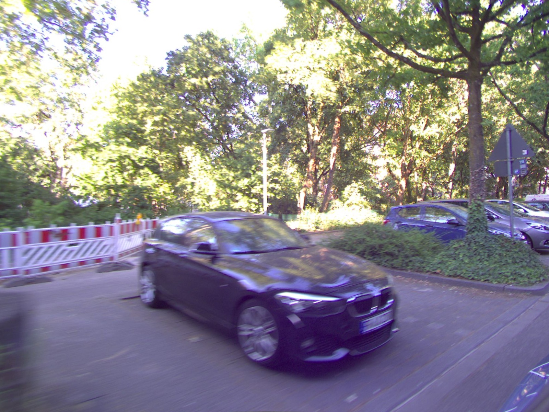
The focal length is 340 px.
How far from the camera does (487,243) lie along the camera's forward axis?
267 inches

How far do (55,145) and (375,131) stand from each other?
34.6m

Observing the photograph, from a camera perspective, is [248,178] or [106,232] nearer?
[106,232]

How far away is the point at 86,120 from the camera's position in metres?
28.9

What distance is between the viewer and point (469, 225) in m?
7.08

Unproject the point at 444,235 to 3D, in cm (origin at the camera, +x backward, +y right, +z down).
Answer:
(-917, 451, 73)

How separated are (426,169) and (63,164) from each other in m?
36.7

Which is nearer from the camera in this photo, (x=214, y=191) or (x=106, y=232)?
(x=106, y=232)

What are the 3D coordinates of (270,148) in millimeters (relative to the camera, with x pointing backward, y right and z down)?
(-23551, -322, -3872)

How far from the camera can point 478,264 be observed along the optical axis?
6.59 m

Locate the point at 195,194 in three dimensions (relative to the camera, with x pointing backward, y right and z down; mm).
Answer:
(-15675, -3689, -506)

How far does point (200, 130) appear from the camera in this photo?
54.9 feet

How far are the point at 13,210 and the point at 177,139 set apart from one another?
850 centimetres

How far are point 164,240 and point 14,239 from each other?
12.9 ft

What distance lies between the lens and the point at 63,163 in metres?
36.9

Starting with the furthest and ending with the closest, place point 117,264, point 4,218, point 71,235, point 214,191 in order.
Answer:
point 214,191 > point 4,218 > point 117,264 > point 71,235

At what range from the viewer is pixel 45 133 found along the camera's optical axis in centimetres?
3775

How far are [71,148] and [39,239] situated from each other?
25.2 feet

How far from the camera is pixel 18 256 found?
9450 mm

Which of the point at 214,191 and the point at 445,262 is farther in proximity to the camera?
the point at 214,191

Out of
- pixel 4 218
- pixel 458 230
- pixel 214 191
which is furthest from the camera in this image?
pixel 214 191

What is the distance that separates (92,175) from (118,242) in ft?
26.3

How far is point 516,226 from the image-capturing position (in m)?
8.84
